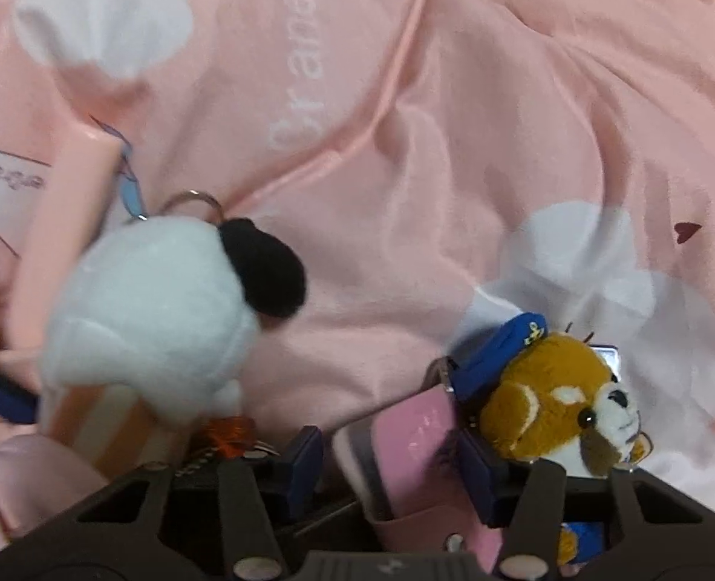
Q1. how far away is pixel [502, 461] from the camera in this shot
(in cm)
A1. 10.1

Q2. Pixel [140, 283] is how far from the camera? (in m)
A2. 0.129

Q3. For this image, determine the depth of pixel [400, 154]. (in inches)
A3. 7.5

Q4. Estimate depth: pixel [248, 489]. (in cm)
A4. 7.8

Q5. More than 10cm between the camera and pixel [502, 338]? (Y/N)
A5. Y

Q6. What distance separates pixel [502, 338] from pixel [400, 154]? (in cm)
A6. 9.0

